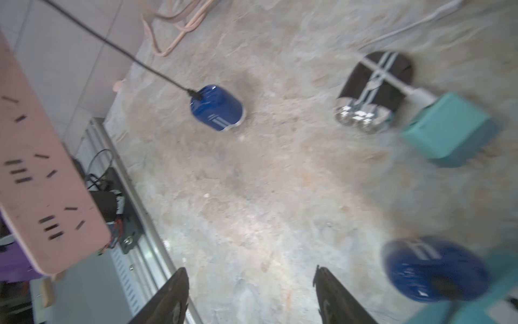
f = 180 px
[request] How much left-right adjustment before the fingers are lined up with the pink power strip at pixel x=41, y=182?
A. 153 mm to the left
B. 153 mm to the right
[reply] A
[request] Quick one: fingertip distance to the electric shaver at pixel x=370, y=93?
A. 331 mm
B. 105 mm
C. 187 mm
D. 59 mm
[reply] C
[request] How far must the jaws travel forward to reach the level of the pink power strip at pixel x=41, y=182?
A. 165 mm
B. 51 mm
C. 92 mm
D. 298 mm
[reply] B
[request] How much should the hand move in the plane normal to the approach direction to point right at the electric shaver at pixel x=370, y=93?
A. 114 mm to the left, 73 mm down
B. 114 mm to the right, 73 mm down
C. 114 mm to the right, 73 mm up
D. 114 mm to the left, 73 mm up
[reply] C
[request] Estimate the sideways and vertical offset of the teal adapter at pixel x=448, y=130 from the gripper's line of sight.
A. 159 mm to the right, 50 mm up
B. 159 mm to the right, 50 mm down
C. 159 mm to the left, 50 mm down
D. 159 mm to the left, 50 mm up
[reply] A
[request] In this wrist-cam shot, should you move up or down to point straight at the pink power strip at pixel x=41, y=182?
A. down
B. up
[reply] B
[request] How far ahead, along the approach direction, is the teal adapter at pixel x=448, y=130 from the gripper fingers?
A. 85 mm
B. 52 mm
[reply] A
